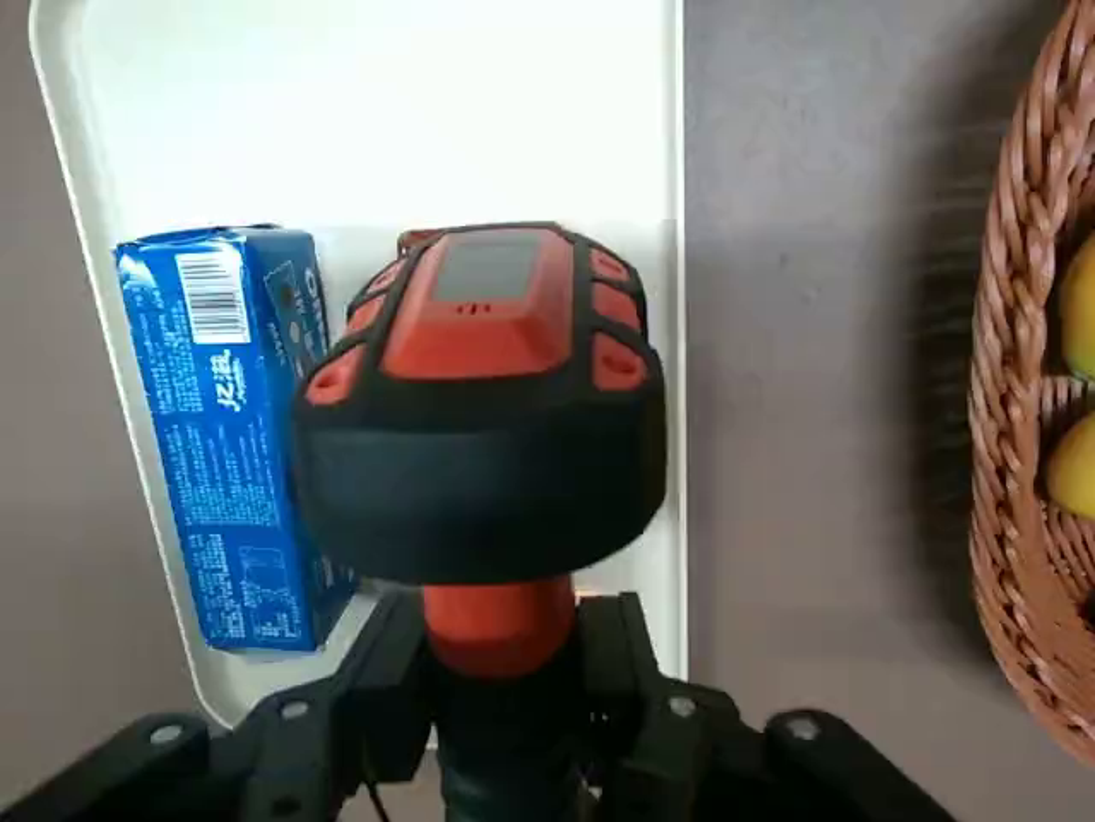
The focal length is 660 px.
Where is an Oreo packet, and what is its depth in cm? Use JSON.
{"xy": [214, 437], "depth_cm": 26.1}
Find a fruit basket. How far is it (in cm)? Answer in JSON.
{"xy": [1013, 446], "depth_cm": 21.7}
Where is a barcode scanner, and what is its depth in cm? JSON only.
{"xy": [488, 411], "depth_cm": 8.2}
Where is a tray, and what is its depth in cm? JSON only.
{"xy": [392, 103], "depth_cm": 27.0}
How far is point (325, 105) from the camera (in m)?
0.273
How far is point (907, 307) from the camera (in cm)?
26.7
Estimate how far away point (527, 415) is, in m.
0.081
